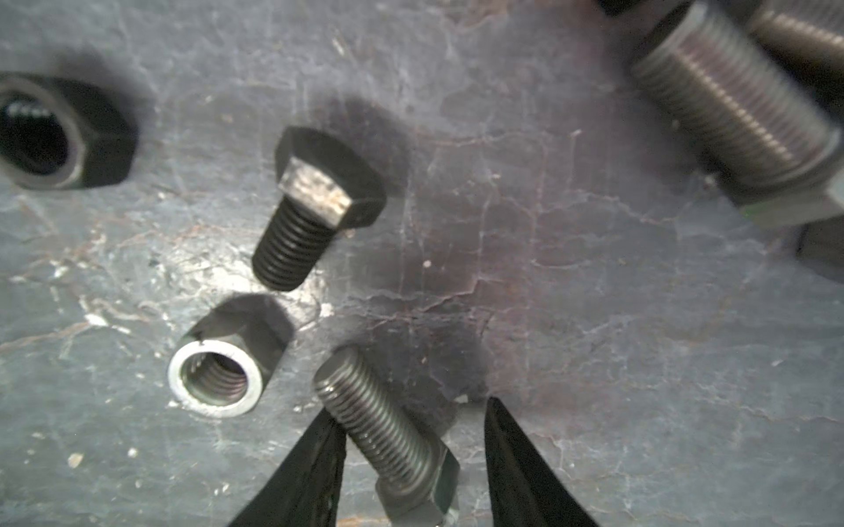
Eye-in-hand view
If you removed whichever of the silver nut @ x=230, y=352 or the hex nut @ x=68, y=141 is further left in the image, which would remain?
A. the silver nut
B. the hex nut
A.

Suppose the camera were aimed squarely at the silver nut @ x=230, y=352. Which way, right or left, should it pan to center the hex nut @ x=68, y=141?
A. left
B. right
A.

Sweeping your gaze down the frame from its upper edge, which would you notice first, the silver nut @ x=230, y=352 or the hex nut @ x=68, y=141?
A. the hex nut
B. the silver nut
A.

